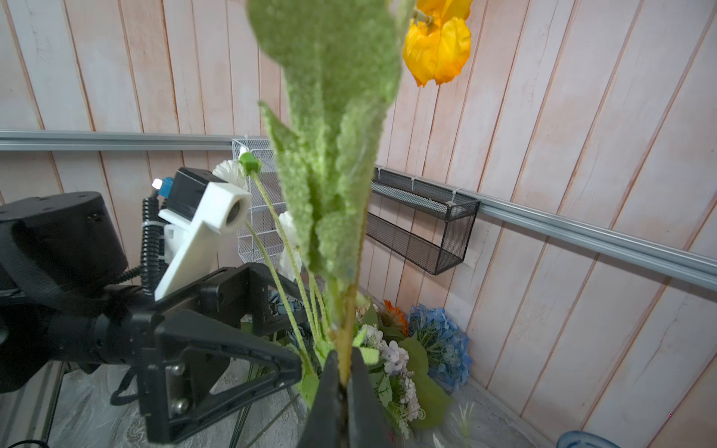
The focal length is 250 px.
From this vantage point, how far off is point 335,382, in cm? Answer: About 7.1 centimeters.
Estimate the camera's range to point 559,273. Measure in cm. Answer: About 44.6 centimeters.
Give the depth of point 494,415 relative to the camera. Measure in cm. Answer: About 50.0 centimeters.
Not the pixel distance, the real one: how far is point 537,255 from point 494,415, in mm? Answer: About 312 millimeters.
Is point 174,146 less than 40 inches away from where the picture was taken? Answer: Yes.
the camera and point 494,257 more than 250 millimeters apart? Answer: Yes.
